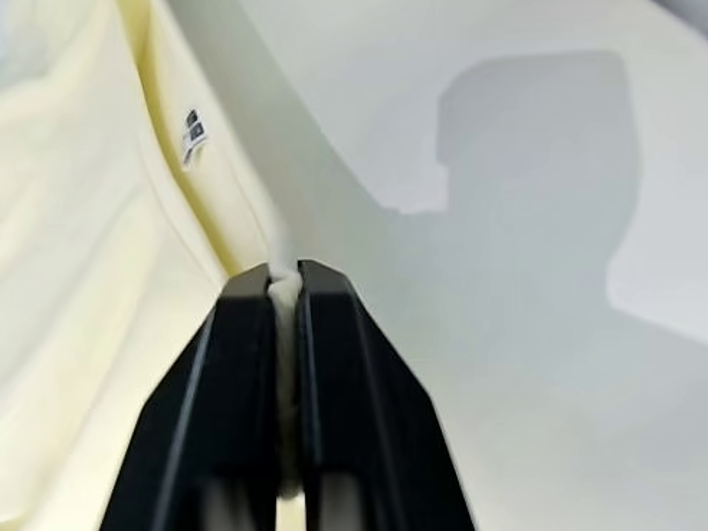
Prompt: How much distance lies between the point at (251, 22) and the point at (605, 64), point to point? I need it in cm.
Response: 13.4 centimeters

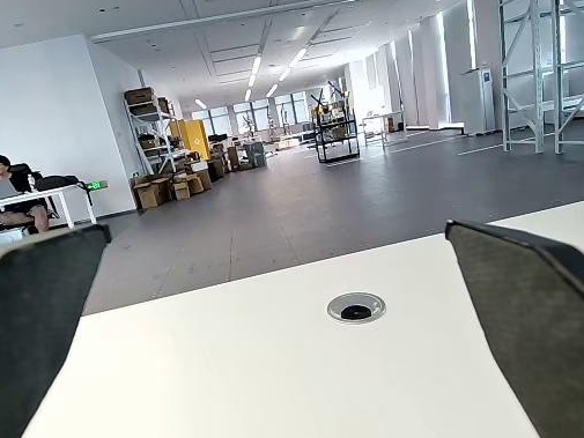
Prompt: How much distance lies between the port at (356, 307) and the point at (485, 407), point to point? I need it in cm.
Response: 17.6 centimeters

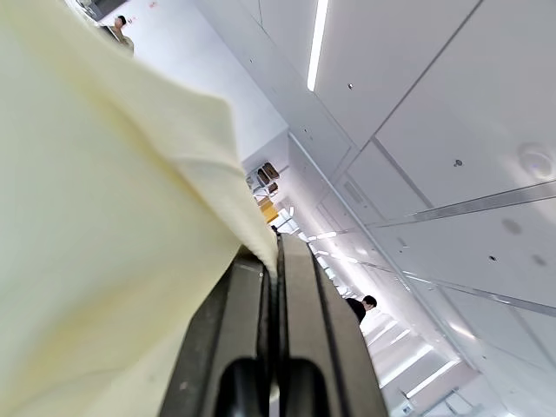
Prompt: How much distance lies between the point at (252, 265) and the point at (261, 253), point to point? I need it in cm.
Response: 0.4 centimeters

